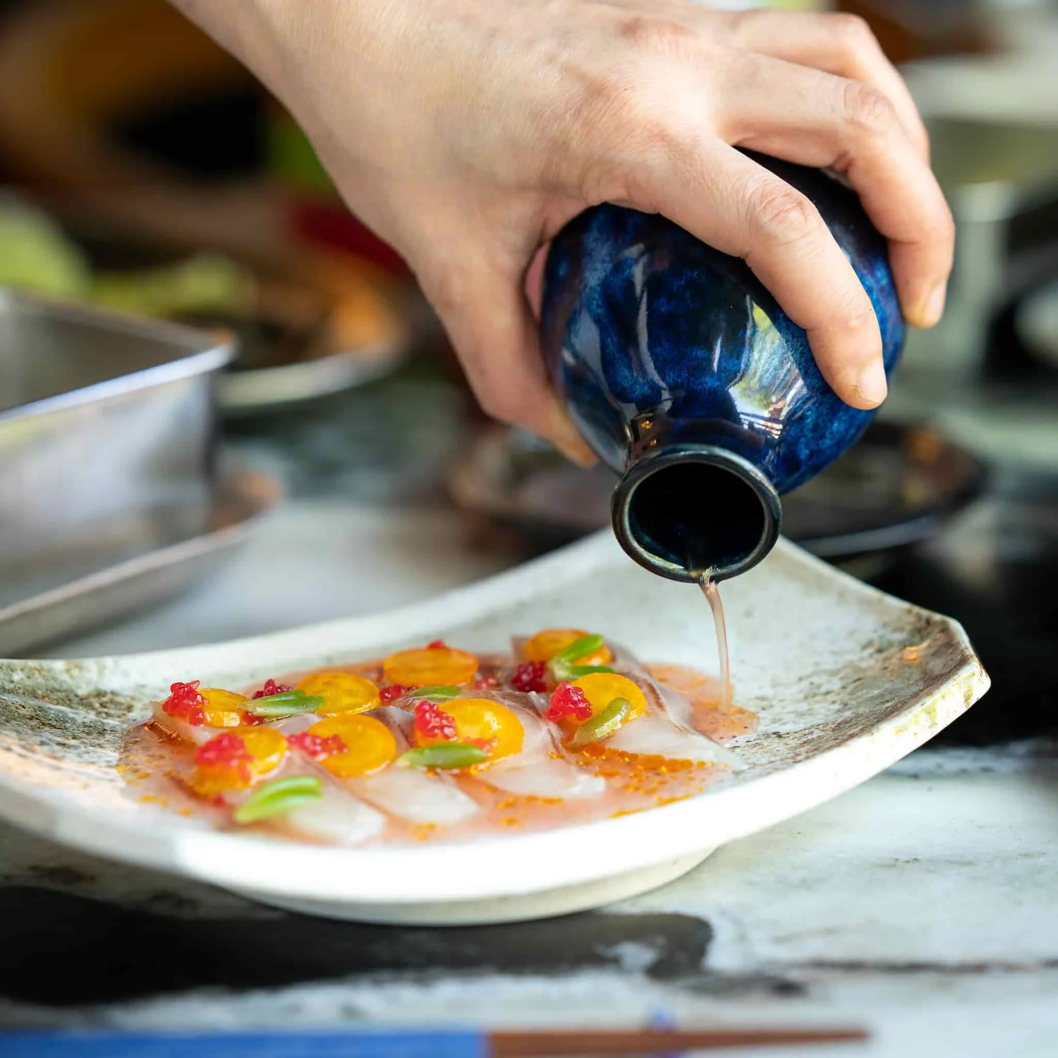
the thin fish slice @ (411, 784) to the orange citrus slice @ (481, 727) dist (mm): 25
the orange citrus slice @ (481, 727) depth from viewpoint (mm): 473
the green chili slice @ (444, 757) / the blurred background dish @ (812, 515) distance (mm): 218
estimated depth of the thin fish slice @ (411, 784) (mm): 456
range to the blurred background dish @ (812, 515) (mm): 648
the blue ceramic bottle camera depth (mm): 470
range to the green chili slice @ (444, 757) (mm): 464
